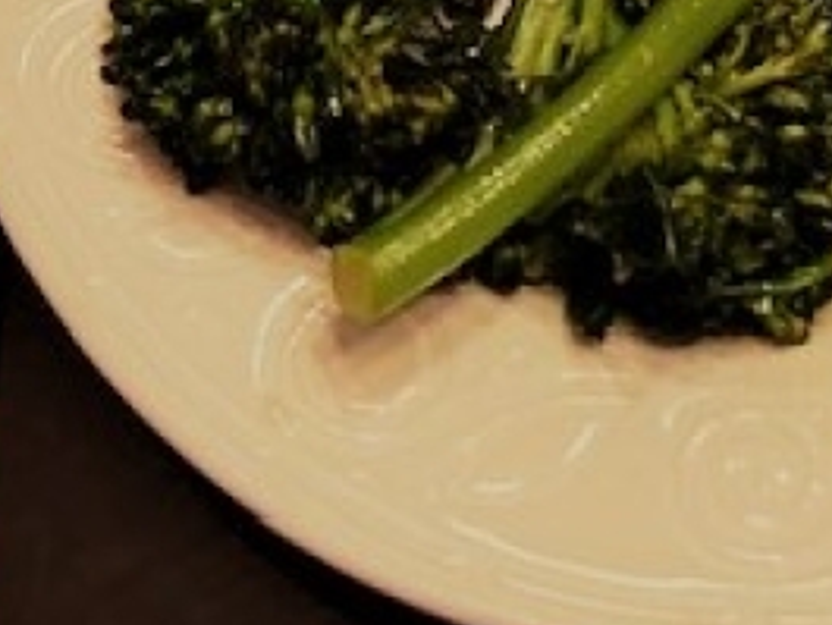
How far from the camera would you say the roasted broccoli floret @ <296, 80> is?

The camera is 47.5 cm from the roasted broccoli floret @ <296, 80>.

